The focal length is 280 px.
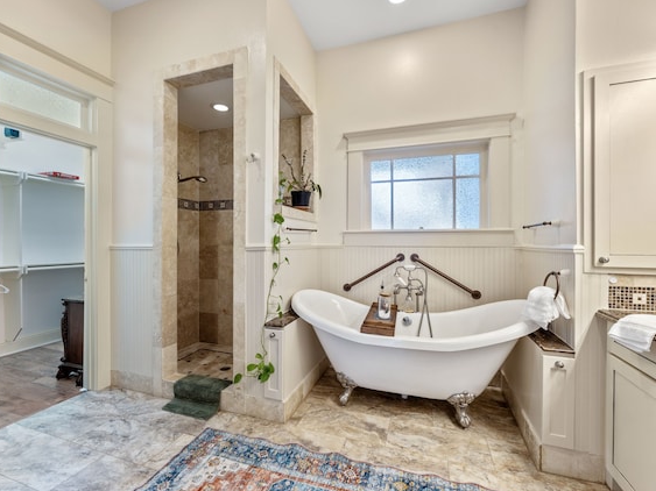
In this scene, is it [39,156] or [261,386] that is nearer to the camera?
[261,386]

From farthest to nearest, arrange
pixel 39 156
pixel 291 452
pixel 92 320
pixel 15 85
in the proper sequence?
pixel 39 156 → pixel 92 320 → pixel 15 85 → pixel 291 452

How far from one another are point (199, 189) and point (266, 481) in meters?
2.99

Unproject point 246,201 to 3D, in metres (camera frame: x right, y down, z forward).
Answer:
(-0.57, -0.31, 1.97)

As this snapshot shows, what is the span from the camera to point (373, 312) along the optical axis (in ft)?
7.56

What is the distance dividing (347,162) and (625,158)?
6.08ft

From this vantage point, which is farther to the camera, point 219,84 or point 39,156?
point 39,156

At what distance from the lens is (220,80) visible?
237 centimetres

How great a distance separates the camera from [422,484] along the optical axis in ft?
4.50

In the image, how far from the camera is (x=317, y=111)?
2.77m

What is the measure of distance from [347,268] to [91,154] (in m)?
2.35

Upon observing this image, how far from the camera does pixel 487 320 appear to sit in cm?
211

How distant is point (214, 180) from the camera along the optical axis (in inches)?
132

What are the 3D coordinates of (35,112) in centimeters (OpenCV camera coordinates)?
(-204, -93, 198)

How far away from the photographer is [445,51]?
2.41m

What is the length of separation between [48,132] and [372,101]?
2.50 meters

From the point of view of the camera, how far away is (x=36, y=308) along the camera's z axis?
3.28m

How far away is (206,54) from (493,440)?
129 inches

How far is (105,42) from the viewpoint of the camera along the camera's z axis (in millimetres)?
2352

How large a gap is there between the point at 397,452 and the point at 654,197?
186cm

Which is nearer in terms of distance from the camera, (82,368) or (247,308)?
(247,308)

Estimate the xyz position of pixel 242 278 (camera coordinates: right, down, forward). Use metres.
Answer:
(-0.60, 0.23, 1.97)

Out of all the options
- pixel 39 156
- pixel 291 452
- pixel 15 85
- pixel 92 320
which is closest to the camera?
pixel 291 452
